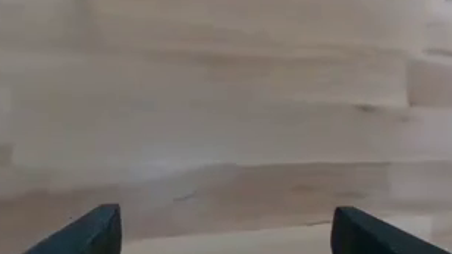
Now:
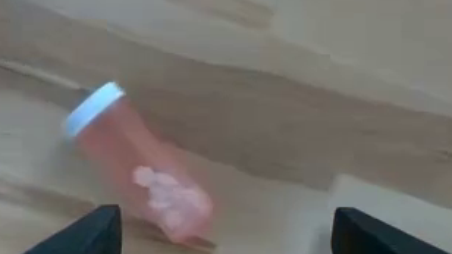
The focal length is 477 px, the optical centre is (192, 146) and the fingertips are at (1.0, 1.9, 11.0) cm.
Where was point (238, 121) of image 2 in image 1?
[12, 237]
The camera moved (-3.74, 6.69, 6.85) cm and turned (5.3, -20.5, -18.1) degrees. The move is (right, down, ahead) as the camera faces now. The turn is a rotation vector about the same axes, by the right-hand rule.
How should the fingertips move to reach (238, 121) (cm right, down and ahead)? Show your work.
In image 1: (12, 237)
Lens distortion: small
Without the rotation = (12, 237) rotated by (-5.3, 20.5, 18.1) degrees = (162, 243)
Shift in y = 243 - 121 = 122 px
Pixels from centre = 243 - 146 = 97 px
Depth = (focal length * move down - pixels from centre * move ahead) / shift = (477 * 6.69 - 97 * 6.85) / 122 = (3191.13 - 664.45) / 122 = 2526.68 / 122 = 20.7 cm
Right of the camera = (x - centre x) * depth / focal length = (238 - 192) * 20.7 / 477 = 2.0 cm
Down from the camera = (y - centre y) * depth / focal length = (121 - 146) * 20.7 / 477 = -1.1 cm
From the fingertips = (right, down, depth) - fingertips = (2.0, -1.1, 20.7) - (1.0, 1.9, 11.0) = (1.0, -3.0, 9.7) cm
Would the fingertips close on that exact spot? no
